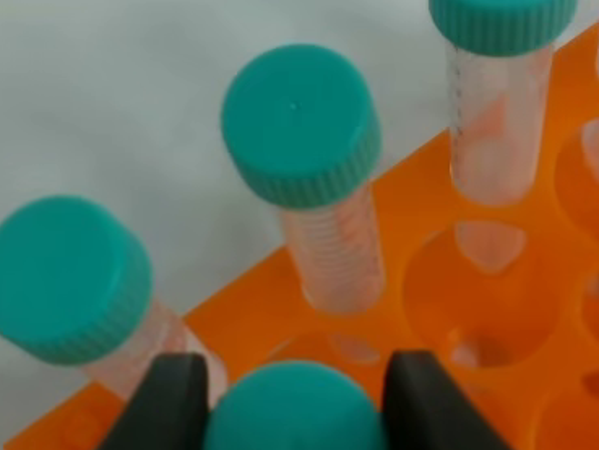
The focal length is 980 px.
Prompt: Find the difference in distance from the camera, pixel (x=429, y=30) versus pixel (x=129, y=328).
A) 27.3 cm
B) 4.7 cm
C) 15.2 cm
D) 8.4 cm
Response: C

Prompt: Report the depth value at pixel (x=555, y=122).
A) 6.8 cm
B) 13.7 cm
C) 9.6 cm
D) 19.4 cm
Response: D

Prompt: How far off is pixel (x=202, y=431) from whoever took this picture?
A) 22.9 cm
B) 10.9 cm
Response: B

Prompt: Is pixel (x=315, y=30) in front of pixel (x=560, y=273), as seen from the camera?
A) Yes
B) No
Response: B

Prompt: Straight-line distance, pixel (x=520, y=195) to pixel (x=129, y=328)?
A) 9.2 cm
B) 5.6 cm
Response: A

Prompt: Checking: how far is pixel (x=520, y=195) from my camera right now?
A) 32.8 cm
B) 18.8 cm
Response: B

